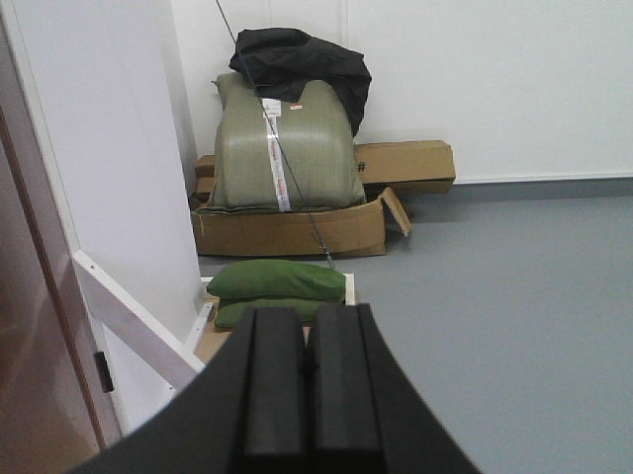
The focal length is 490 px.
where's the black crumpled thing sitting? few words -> on top of the big bulging sack
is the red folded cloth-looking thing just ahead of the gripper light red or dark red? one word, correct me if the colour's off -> Green
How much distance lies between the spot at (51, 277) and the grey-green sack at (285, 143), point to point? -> roughly 1.18 meters
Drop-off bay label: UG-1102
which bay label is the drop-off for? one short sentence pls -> The drop-off bay label is UG-1102.
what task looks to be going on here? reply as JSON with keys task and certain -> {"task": "possibly approaching the folded soft item in front of the gripper", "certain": false}
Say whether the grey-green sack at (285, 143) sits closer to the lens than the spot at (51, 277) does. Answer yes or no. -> no
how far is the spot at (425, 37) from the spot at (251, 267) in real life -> roughly 1.35 meters
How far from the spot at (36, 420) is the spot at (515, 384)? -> roughly 1.13 meters
